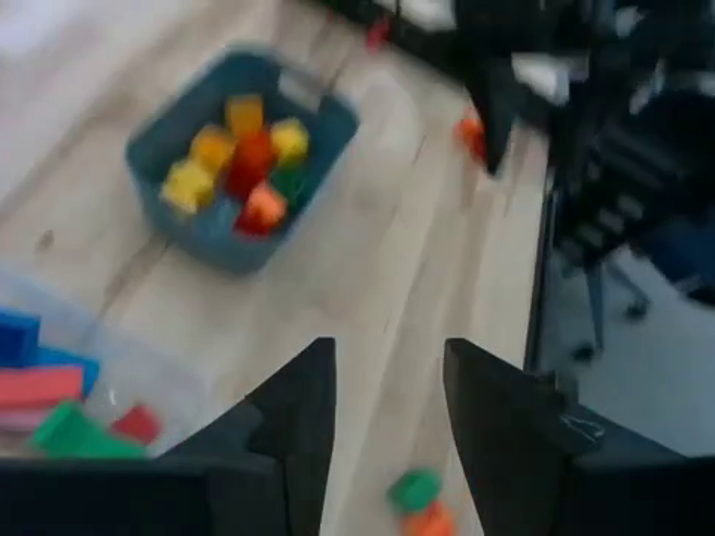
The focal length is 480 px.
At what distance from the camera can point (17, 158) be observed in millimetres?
408

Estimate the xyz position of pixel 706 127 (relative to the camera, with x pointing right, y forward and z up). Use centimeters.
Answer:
(104.4, 145.4, 42.1)

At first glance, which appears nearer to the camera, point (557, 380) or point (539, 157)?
point (557, 380)

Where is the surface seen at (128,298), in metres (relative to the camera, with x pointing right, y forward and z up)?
(-0.186, 0.388, -0.025)

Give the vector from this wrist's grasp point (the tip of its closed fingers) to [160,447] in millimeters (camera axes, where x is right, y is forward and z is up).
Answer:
(-152, 235, -110)

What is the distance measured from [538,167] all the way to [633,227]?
229 mm

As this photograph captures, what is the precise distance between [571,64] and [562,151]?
5.1cm

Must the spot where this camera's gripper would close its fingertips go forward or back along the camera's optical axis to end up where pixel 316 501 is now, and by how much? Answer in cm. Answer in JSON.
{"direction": "back", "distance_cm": 2.9}

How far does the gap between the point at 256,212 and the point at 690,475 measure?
419mm

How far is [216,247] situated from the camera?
390 mm

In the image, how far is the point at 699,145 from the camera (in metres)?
1.46

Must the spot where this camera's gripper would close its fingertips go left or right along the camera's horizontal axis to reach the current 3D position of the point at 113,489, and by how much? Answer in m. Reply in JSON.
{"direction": "left", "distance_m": 0.026}

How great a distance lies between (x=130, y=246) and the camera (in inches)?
16.09

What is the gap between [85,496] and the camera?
0.04 m

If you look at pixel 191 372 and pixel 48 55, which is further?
pixel 48 55

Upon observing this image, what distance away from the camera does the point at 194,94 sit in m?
0.43

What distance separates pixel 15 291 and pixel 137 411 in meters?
0.13

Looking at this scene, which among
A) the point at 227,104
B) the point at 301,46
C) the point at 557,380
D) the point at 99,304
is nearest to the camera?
the point at 99,304

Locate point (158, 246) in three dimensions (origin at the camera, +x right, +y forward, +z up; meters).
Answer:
(-0.174, 0.418, 0.019)

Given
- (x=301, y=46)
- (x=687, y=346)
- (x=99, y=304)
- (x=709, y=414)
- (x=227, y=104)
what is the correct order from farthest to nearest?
(x=687, y=346) → (x=709, y=414) → (x=301, y=46) → (x=227, y=104) → (x=99, y=304)

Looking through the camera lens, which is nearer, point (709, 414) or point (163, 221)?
point (163, 221)

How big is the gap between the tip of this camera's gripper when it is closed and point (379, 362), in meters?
0.34

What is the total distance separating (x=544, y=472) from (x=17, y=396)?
344 mm

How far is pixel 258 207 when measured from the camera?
435 mm

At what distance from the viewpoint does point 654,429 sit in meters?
1.62

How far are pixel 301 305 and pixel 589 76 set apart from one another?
0.29 meters

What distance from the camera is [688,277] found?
1267mm
